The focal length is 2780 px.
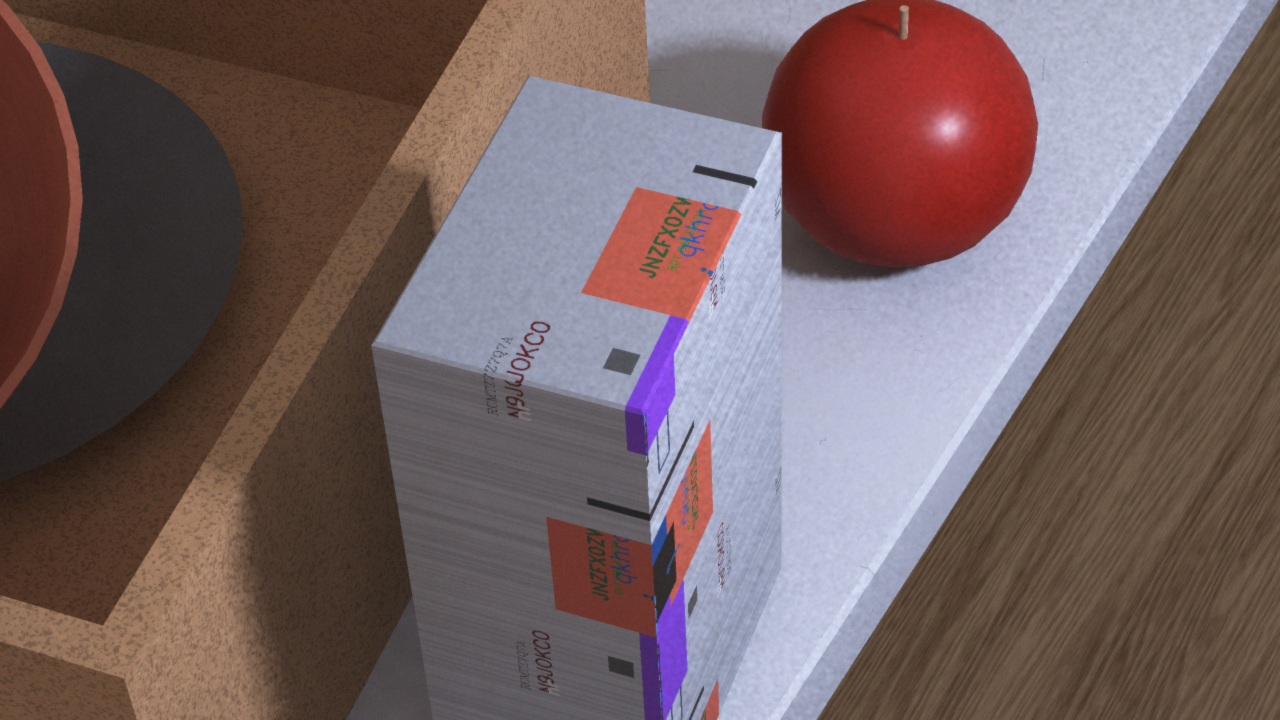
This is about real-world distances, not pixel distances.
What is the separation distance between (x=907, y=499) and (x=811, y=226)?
86mm

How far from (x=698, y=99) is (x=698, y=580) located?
25.0 centimetres

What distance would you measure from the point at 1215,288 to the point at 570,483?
155.5 cm

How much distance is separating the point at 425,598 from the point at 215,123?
261 mm

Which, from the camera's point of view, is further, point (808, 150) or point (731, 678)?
point (808, 150)

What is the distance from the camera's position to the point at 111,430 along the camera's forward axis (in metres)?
0.775

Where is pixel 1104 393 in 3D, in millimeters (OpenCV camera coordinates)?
(336, 24, 2015)

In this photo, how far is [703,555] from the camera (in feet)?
2.122

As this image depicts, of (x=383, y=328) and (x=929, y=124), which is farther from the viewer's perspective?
(x=929, y=124)

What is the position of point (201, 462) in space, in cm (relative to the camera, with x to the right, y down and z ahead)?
(-12.1, 2.8, 76.6)

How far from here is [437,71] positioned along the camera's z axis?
33.21 inches

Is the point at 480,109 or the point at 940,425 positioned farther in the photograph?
the point at 940,425

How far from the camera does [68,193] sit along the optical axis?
699 millimetres

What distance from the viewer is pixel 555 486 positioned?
0.594 metres

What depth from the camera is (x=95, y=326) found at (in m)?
0.796

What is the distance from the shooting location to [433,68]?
843 millimetres

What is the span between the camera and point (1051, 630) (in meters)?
1.876
